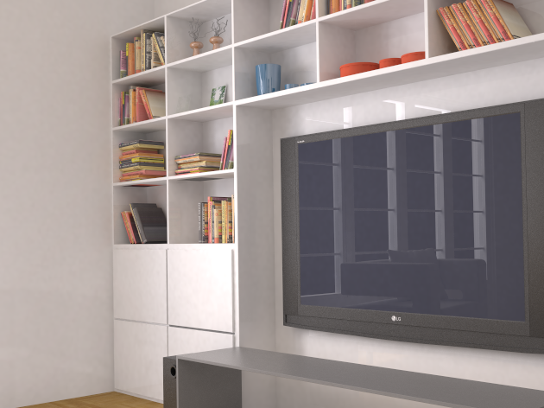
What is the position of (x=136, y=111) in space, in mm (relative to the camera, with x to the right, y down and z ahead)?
(-930, -629, 5252)

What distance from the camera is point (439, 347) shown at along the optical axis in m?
3.67

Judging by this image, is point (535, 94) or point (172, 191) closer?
point (535, 94)

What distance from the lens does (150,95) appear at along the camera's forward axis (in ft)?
17.0

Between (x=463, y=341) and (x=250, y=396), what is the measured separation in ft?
4.60

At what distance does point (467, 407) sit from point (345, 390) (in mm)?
1441

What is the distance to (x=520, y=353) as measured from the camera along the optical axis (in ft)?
11.0

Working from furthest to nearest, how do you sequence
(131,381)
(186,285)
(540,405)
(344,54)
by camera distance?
(131,381), (186,285), (344,54), (540,405)

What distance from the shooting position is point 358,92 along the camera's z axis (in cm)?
406

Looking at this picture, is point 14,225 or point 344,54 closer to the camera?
point 344,54

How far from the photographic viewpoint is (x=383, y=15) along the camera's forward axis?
12.5 feet

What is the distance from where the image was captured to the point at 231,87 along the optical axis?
485 centimetres

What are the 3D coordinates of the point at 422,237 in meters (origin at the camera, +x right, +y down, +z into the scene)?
(0.72, 0.16, 3.66)

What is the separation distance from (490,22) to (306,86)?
41.2 inches

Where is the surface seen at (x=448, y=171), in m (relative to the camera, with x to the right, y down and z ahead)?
(0.82, -0.15, 3.56)

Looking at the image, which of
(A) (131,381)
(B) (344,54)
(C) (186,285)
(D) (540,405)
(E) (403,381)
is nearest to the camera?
(D) (540,405)

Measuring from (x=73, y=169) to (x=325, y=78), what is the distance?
81.5 inches

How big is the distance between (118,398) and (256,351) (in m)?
1.41

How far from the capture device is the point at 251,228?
4422 millimetres

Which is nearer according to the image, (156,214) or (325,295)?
(325,295)

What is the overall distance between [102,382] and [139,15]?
262 cm

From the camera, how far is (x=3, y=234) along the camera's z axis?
4.81 metres

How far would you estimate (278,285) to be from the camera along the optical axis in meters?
4.51
